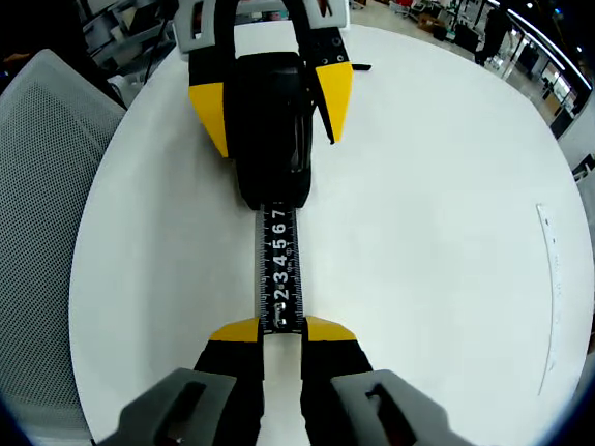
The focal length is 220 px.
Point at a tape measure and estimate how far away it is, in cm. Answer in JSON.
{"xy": [283, 315], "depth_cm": 10.9}
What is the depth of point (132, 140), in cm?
19.1
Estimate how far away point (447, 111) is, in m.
0.203
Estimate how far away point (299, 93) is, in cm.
9.7
